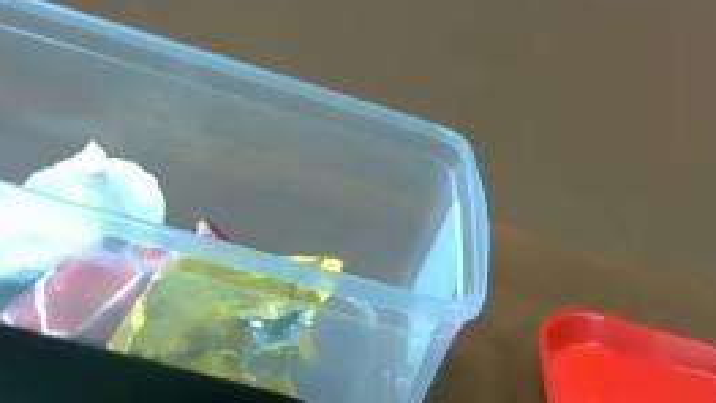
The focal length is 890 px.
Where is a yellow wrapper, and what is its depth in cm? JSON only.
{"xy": [221, 319], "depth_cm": 30.2}
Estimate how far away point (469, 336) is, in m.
0.486
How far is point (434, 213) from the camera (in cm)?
44.9
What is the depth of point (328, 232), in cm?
46.7
